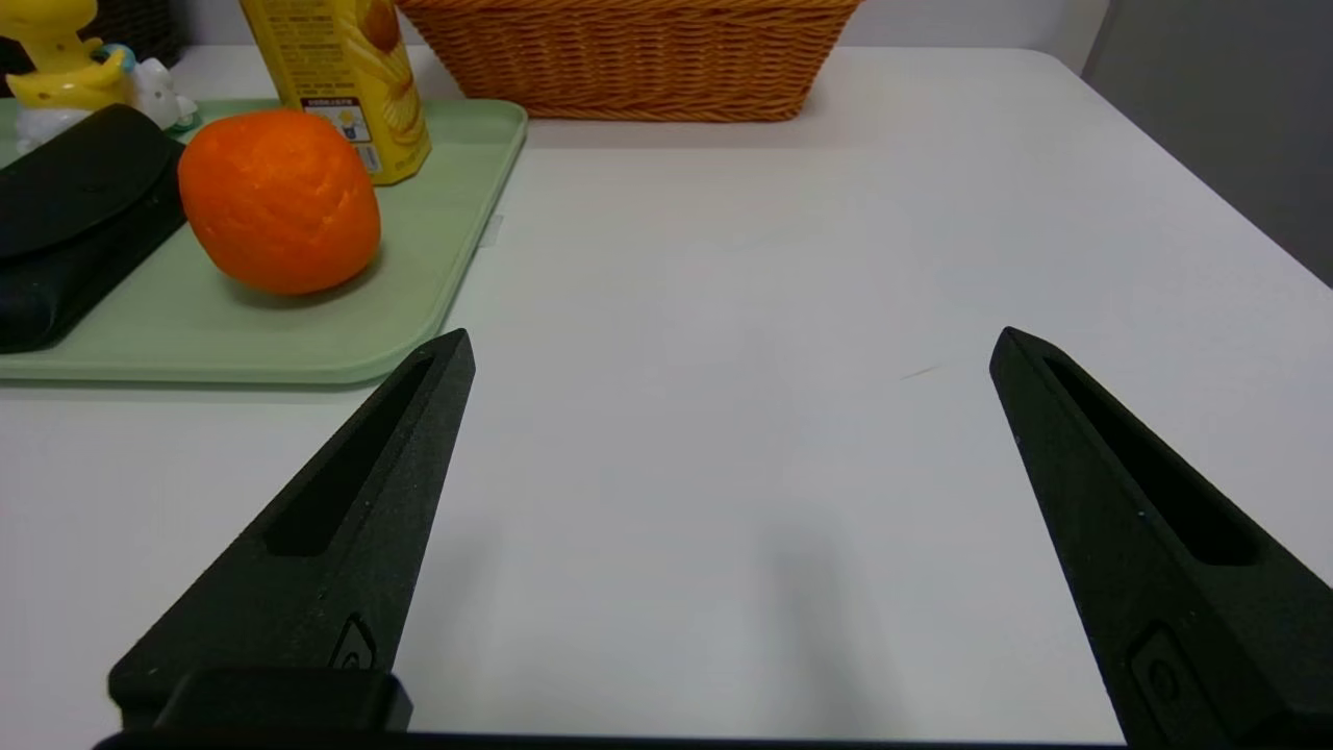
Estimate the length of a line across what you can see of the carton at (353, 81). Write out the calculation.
True size ≈ 6.7 cm
Edge pixels: (281, 102), (411, 66)
Size in the image = √((411 − 281)² + (102 − 66)²) = 135 px
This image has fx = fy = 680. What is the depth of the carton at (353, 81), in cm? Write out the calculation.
Distance = focal length × true size / size in the image = 680 × 6.7 / 135 = 33.7 cm
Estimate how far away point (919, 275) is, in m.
0.31
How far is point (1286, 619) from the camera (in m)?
0.07
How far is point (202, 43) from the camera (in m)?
0.56
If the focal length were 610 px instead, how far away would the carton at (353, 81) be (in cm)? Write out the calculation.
Distance = focal length × true size / size in the image = 610 × 6.7 / 135 = 30.3 cm
